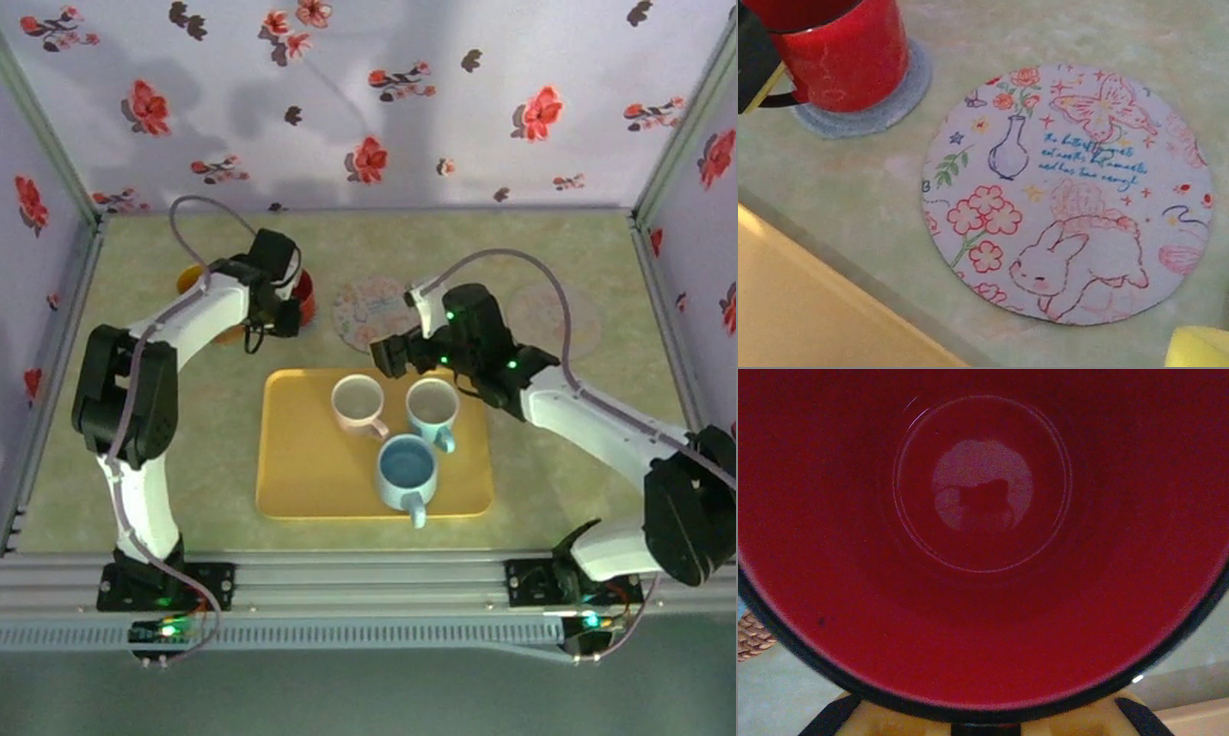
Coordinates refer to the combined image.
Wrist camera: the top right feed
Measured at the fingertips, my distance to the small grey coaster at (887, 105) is 26.6 centimetres.
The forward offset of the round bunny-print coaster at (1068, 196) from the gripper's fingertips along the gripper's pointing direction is 18.9 centimetres.
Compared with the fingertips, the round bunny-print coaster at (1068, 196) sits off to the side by 9.0 centimetres to the right.
